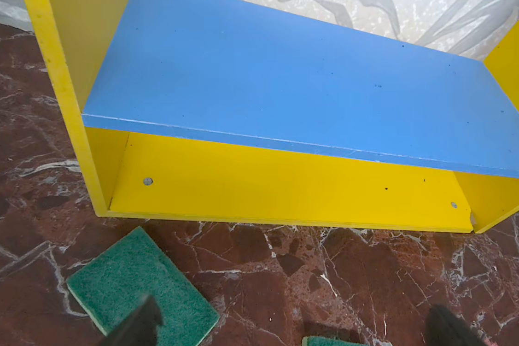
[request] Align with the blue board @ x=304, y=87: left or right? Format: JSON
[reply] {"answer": "right"}
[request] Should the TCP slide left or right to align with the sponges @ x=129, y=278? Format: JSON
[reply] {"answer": "left"}
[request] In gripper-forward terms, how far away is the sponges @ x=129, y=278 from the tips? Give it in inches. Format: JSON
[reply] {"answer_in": 5.5}
